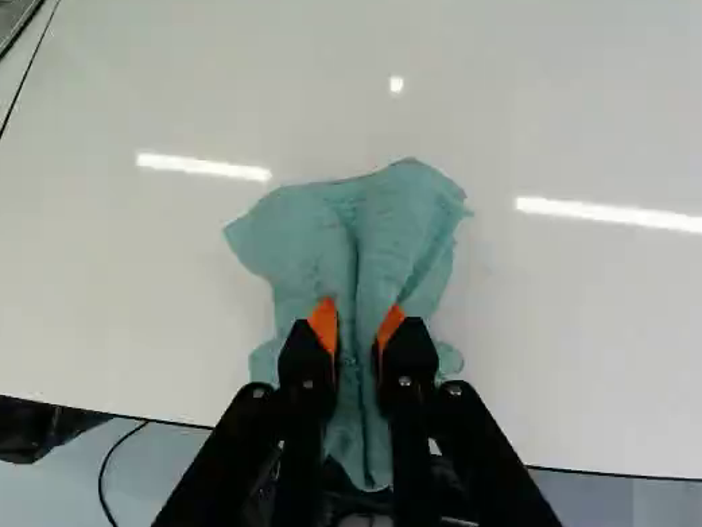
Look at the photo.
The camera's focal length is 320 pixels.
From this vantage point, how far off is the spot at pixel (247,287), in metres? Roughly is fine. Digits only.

0.25

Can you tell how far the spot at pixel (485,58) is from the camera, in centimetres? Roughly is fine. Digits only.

30

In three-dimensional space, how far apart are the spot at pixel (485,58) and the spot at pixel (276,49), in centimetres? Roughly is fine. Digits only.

20

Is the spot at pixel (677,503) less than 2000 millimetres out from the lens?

Yes

